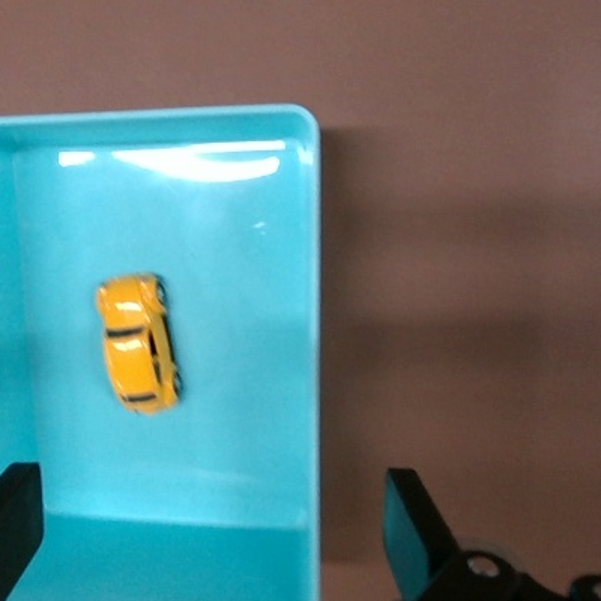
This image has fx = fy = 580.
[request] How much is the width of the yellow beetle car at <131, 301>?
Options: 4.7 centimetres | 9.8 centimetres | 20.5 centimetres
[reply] 4.7 centimetres
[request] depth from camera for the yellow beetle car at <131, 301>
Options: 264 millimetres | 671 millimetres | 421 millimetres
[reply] 421 millimetres
